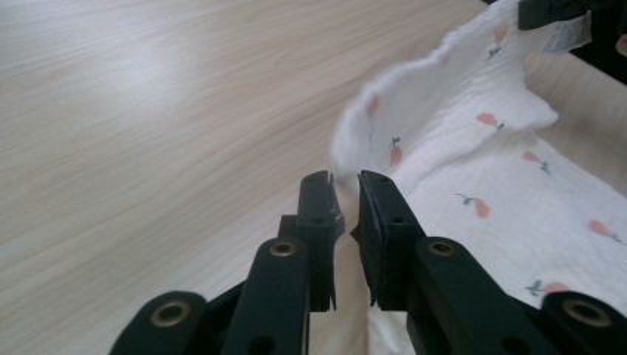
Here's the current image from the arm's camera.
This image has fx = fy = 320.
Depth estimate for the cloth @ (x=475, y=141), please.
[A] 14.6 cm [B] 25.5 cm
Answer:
B
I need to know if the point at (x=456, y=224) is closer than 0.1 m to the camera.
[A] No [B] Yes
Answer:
A
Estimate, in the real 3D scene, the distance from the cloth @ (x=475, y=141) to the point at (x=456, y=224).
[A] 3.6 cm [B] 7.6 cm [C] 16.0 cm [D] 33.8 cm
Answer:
B
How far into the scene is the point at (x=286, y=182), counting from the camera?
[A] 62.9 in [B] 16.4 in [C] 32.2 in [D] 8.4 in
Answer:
D
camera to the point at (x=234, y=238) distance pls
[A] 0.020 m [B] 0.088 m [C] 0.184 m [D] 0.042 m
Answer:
C
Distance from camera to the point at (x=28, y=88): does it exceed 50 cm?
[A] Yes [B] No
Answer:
B
